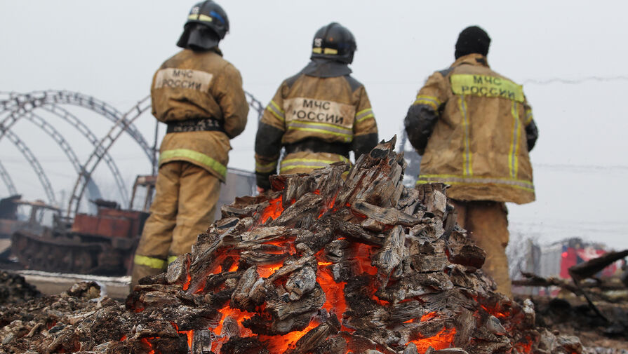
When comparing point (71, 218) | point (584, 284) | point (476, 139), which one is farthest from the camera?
point (71, 218)

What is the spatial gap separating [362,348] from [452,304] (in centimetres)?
56

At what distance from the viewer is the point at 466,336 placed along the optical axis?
6.90 feet

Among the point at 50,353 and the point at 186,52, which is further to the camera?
the point at 186,52

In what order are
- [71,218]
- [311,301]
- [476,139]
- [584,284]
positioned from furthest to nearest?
1. [71,218]
2. [584,284]
3. [476,139]
4. [311,301]

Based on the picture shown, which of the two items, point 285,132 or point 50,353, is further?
point 285,132

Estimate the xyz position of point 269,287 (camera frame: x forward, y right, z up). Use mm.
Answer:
(1778, -159, -398)

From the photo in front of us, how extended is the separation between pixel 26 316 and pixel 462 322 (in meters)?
2.09

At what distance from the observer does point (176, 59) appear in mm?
4551

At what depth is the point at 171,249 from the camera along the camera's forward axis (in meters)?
4.16

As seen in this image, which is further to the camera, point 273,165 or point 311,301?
point 273,165

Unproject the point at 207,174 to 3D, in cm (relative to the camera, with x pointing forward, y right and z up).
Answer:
(439, -94, 2)

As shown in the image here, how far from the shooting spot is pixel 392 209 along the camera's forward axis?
2125 mm

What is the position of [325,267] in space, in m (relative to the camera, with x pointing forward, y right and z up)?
(1.98, 0.05, -0.36)

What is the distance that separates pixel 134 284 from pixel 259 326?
267cm

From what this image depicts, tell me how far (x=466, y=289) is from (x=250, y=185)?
9316 mm

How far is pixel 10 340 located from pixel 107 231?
416 inches

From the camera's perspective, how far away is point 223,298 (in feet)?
6.14

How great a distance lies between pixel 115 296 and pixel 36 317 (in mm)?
2629

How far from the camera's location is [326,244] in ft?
6.68

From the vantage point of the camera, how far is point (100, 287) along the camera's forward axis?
302 centimetres

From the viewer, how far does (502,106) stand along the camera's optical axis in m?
4.34

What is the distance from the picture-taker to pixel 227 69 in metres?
4.52
